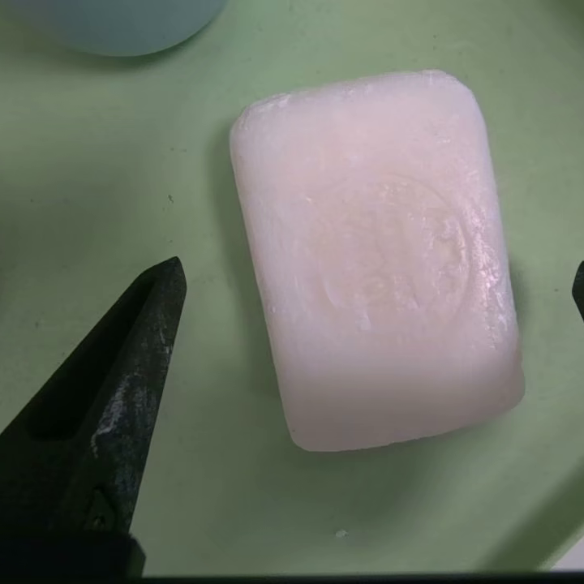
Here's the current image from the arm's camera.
From one end to the other, the white rounded rectangular soap-like block is roughly 3.3 inches.
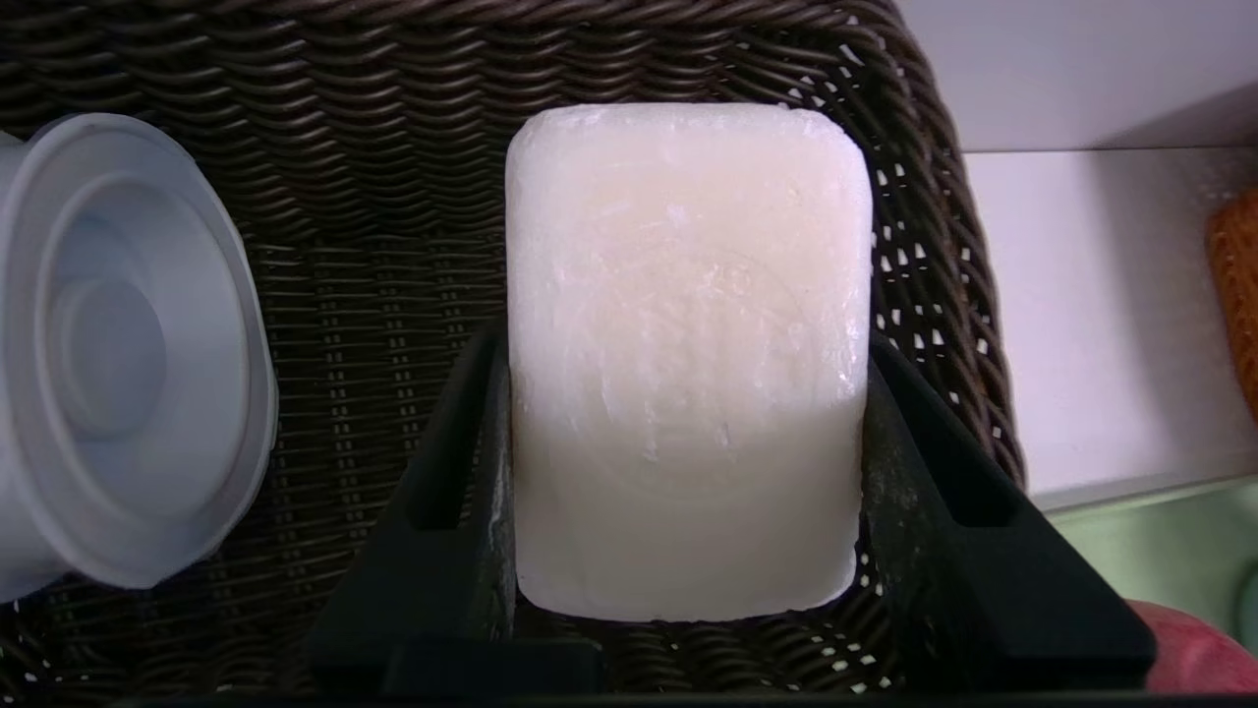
From one end to the other, the soap block is roughly 3.5 inches.
